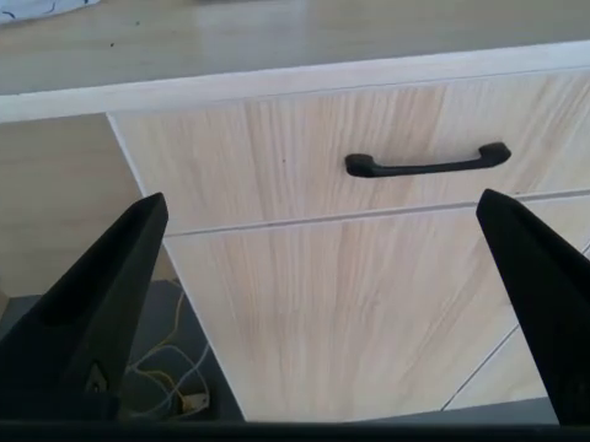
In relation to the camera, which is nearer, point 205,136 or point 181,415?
point 205,136

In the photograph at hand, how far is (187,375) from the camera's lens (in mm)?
1117

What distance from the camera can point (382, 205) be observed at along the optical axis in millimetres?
358

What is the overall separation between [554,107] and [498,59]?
0.07m

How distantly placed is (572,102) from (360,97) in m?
0.17

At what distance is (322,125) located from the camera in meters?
0.28

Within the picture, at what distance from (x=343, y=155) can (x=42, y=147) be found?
0.83 m

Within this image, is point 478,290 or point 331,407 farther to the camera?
point 331,407

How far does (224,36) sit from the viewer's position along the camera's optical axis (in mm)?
301

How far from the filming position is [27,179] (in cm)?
93.6

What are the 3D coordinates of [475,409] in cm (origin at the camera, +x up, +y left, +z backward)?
(-48.9, -46.7, -103.7)

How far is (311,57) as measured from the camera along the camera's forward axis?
27.8cm

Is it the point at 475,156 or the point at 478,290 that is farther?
the point at 478,290

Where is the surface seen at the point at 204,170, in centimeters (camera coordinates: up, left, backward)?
(3.7, 6.5, -29.0)

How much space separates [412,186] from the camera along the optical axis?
1.118 ft

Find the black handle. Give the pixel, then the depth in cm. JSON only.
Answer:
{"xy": [427, 168], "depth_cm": 31.3}

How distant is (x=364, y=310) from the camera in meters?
0.53

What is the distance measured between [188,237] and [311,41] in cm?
18.8
